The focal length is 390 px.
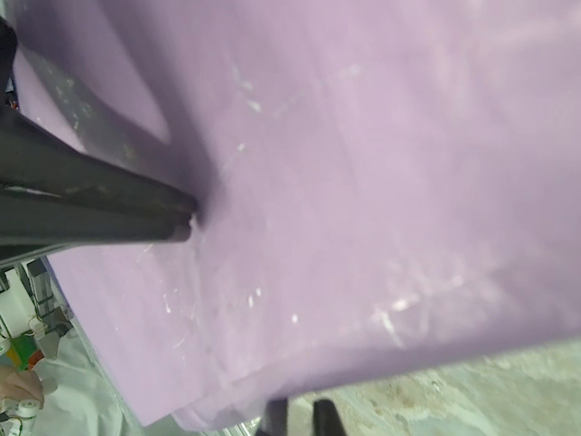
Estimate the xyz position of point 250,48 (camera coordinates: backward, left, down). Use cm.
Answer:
(-5.2, 0.5, -2.1)

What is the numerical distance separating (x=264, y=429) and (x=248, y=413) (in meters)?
0.031

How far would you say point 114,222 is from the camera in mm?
72

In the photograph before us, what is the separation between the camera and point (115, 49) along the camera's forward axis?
0.263 feet

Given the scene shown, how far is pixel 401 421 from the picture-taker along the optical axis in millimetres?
189

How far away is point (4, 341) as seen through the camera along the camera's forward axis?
0.993 metres

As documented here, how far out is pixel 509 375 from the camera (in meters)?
0.136

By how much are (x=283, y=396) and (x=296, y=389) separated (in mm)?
10

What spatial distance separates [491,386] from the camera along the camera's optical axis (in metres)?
0.143

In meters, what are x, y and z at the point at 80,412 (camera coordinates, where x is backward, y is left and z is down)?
(-0.967, 0.494, 0.427)

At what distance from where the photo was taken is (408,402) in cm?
18.1

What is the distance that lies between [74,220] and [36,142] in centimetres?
1.4

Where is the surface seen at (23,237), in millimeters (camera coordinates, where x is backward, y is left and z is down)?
(-69, 45, 3)

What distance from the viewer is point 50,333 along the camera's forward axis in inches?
42.35

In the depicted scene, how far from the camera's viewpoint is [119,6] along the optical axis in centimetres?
6.9
